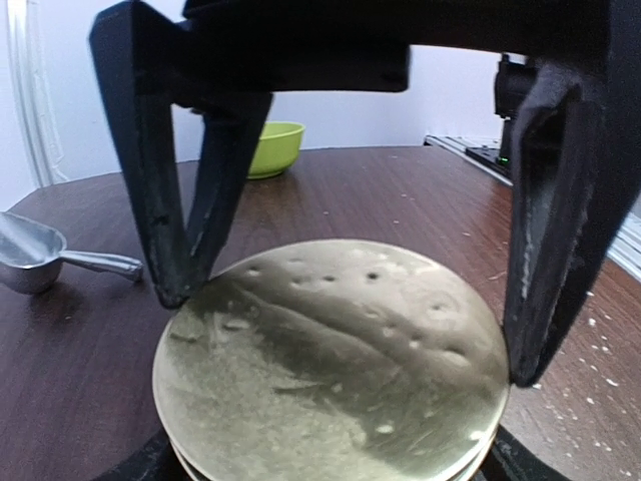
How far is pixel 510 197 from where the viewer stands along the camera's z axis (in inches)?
12.55

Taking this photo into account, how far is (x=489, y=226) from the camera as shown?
26.1 centimetres

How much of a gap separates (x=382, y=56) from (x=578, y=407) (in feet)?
0.524

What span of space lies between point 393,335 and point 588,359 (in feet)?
0.458

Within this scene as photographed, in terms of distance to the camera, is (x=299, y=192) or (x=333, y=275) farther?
(x=299, y=192)

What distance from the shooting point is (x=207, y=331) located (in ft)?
0.247

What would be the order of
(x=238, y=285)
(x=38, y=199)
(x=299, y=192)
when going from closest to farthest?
(x=238, y=285), (x=299, y=192), (x=38, y=199)

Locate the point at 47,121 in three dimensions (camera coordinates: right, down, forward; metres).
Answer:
(-0.513, -0.235, 0.436)

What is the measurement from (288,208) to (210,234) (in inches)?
7.98

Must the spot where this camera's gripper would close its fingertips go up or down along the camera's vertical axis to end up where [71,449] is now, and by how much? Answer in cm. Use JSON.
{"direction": "down", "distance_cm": 3.0}

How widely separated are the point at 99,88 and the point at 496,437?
12.8 centimetres

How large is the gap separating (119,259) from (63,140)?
482 millimetres

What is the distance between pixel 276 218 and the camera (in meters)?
0.279

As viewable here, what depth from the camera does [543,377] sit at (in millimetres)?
129

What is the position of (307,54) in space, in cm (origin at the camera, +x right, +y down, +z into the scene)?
(-0.6, -5.8, 8.8)

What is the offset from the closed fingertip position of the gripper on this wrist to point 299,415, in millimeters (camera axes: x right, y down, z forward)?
(-7, -22, -35)

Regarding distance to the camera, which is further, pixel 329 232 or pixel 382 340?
pixel 329 232

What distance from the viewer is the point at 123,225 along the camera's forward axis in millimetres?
278

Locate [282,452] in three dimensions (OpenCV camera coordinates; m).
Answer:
(-0.008, 0.035, 0.052)

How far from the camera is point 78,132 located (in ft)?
1.510

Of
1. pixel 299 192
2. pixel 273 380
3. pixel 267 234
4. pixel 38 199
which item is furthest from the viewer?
pixel 38 199

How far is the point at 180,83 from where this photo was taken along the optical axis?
7.3cm

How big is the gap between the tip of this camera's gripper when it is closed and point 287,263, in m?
0.051

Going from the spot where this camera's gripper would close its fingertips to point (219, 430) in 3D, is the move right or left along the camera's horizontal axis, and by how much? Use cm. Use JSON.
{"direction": "left", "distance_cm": 2.2}

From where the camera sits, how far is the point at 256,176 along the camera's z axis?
366mm

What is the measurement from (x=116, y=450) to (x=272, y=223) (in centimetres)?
20.1

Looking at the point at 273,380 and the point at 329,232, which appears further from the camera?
the point at 329,232
